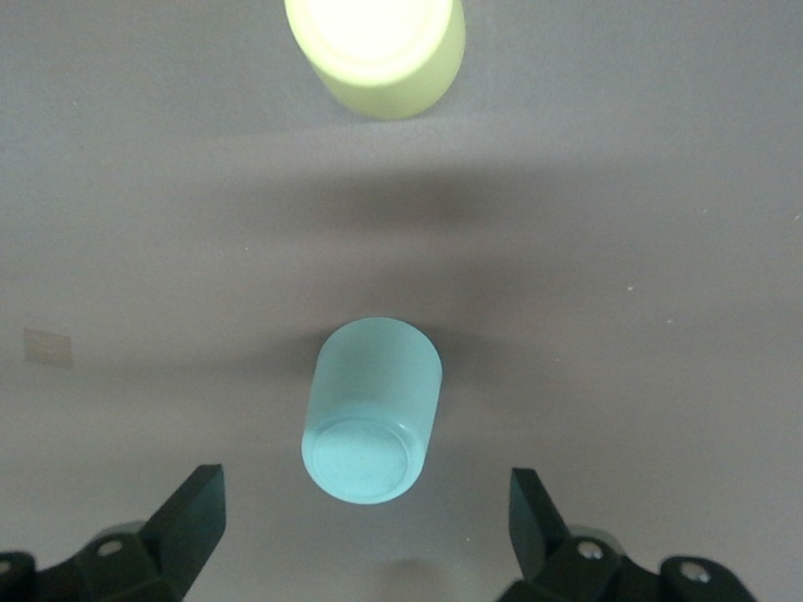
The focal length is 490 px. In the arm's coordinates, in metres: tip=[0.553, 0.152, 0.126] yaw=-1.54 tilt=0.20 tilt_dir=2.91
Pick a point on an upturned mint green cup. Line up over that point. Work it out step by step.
Upturned mint green cup: pixel (372, 408)
Where the gripper would land: (386, 393)
Gap right in the picture ~ -0.006 m
Gap up in the picture ~ -0.002 m
Picture right, in the arm's axes = (cos(yaw), sin(yaw)) = (cos(-1.54), sin(-1.54)) = (0.031, -1.000)
Picture up, in the arm's axes = (-sin(yaw), cos(yaw)) = (1.000, 0.031)
Move = gap right * picture right + gap up * picture up = -0.006 * (0.031, -1.000) + (-0.002) * (1.000, 0.031) = (-0.002, 0.006) m
New position = tip + move = (0.553, 0.152) + (-0.002, 0.006) = (0.551, 0.158) m
Distance to move = sqrt((-0.002)**2 + 0.006**2) = 0.006 m
Lined up to begin with (within 0.02 m)? 0.006 < 0.02, so yes
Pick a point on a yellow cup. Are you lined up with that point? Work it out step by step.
Yellow cup: pixel (374, 50)
Where the gripper would land: (386, 393)
Gap right in the picture ~ -0.001 m
Gap up in the picture ~ 0.139 m
Picture right, in the arm's axes = (cos(yaw), sin(yaw)) = (cos(-1.54), sin(-1.54)) = (0.031, -1.000)
Picture up, in the arm's axes = (-sin(yaw), cos(yaw)) = (1.000, 0.031)
Move = gap right * picture right + gap up * picture up = -0.001 * (0.031, -1.000) + 0.139 * (1.000, 0.031) = (0.139, 0.005) m
New position = tip + move = (0.553, 0.152) + (0.139, 0.005) = (0.692, 0.157) m
Distance to move = sqrt(0.139**2 + 0.005**2) = 0.139 m
Lined up (within 0.02 m)? 0.139 >= 0.02, so no
